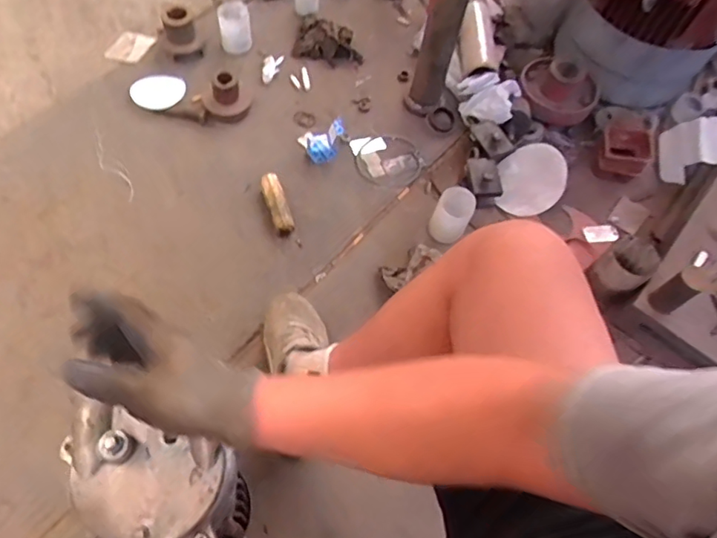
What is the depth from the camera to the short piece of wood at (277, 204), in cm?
124.4
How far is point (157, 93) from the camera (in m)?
1.40
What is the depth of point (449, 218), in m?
1.16
